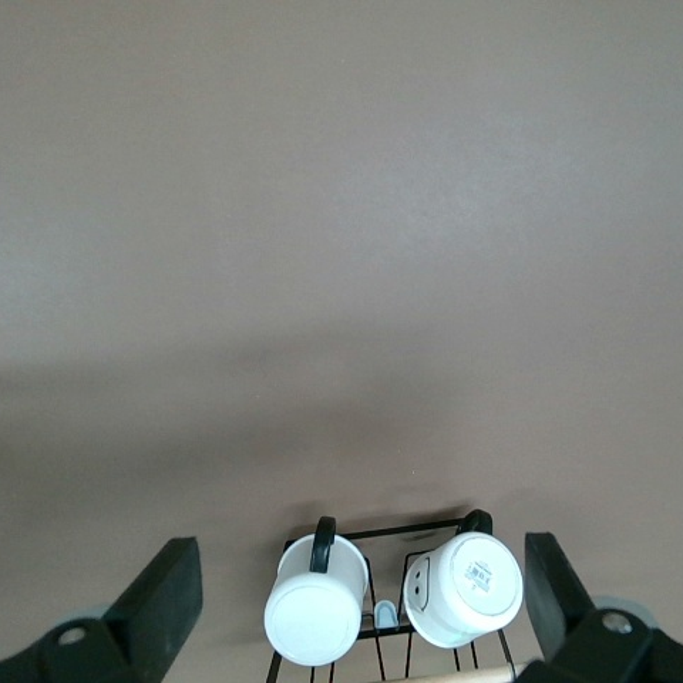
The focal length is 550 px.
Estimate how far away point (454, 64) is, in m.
0.558
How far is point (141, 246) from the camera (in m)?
0.577
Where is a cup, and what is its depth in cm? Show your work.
Pixel: (313, 612)
Endpoints: (277, 579), (361, 605)
Size in the image = sqrt((361 - 277)^2 + (605 - 579)^2) = 88 px
True size ≈ 8.0 cm
Depth = focal length * true size / size in the image = 550 * 8.0 / 88 = 50.0 cm
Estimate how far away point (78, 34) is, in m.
0.542
